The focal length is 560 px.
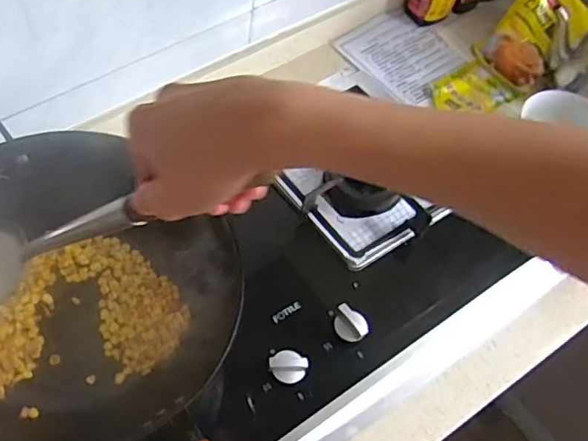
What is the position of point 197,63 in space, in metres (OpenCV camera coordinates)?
(-0.148, -0.226, 0.840)

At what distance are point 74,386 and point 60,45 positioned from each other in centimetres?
40.2

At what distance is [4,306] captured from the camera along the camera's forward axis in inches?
22.52

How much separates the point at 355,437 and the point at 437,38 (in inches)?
26.87

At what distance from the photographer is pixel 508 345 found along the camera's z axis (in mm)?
749

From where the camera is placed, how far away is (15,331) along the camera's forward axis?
22.34 inches

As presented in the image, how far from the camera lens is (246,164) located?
11.22 inches

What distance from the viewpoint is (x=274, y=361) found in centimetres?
64.2

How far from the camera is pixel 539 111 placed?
889mm

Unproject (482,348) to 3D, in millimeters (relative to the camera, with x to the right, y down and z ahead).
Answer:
(230, 165, 734)

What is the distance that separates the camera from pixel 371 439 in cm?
65.4

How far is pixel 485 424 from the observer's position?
1472 mm

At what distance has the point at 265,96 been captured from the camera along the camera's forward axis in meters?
0.269

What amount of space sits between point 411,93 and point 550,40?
0.695 feet

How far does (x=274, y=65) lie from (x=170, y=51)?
0.695ft

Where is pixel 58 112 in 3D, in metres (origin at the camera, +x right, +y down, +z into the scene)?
(-0.320, -0.143, 0.738)
